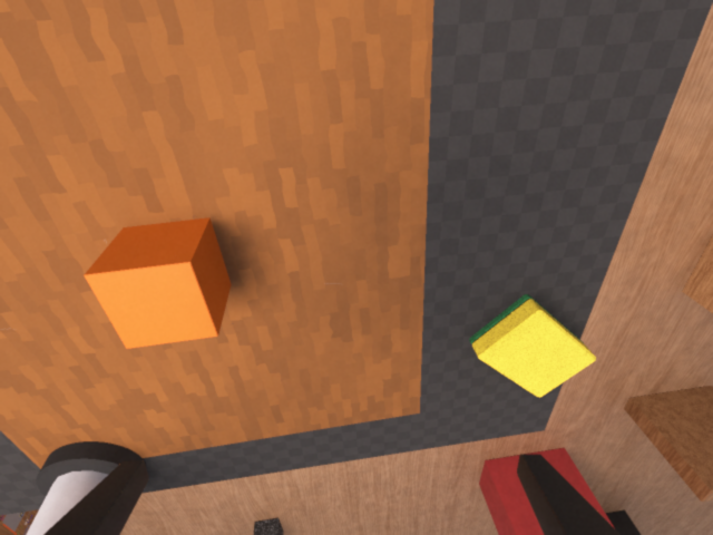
estimated depth of the block near column 163, row 282:
20.6cm.
depth to pixel column 166, row 506:
176.4cm.
the sponge near column 531, row 347 depth value:
32.4cm.
distance between pixel column 359, row 117 and the block near column 163, row 282:
14.7cm.
nearer to lens (pixel column 359, row 117 / pixel column 216, row 514):
Pixel column 359, row 117.
farther item, pixel column 208, row 205 vs pixel column 562, row 256:
Pixel column 562, row 256.
farther-by pixel column 665, row 440 vs pixel column 185, row 294:
137.5cm.
